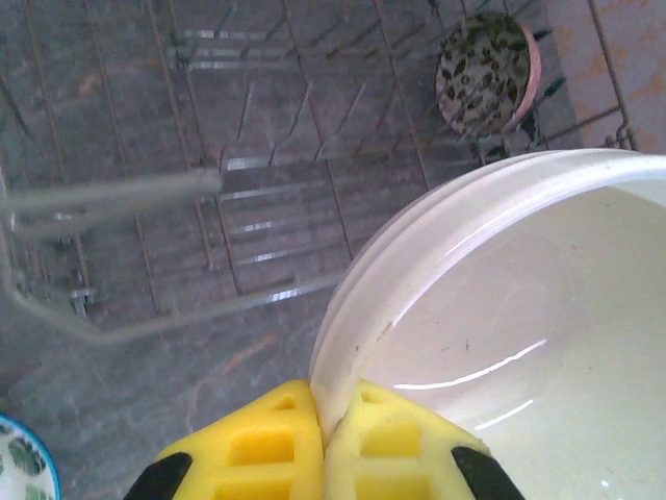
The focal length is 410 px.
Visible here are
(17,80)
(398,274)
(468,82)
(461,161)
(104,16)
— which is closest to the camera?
(398,274)

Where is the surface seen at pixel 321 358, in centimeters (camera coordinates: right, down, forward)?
(-0.1, 2.1, 8.1)

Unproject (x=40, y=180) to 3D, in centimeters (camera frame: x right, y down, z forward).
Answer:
(-21.9, -5.3, 30.8)

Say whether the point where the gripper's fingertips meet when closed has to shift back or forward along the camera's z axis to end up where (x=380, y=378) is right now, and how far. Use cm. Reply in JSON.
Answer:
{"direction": "forward", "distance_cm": 2.8}

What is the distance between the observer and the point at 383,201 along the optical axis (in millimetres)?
440

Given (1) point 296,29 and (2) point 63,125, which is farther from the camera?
(1) point 296,29

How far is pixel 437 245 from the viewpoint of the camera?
0.066 m

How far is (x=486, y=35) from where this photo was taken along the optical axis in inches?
16.57

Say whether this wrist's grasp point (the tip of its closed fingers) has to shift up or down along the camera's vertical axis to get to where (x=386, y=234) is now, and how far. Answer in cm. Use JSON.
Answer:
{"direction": "up", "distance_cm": 3.8}

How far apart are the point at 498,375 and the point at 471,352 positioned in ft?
0.046

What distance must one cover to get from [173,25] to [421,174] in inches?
11.58

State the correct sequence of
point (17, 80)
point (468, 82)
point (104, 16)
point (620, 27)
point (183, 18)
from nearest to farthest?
point (17, 80) → point (104, 16) → point (183, 18) → point (468, 82) → point (620, 27)

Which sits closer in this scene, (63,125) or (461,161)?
(63,125)

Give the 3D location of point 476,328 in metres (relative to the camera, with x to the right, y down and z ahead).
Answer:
(0.047, 0.025, 0.131)

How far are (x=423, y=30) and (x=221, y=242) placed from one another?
37.7 centimetres

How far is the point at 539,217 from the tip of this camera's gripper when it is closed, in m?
0.075

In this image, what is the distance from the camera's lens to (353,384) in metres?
0.071

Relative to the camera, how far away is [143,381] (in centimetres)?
31.4

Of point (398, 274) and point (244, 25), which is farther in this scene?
point (244, 25)

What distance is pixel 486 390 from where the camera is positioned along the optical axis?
13.7 centimetres

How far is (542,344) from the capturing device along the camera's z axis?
0.135m

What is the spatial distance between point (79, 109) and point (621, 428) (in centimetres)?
39.4

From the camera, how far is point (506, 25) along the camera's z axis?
38.4cm

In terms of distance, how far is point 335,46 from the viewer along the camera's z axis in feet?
1.476

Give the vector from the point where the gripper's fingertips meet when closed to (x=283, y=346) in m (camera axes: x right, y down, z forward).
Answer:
(-0.041, 0.050, 0.272)

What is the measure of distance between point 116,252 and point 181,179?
8.1cm

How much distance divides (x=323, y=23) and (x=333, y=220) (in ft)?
0.732
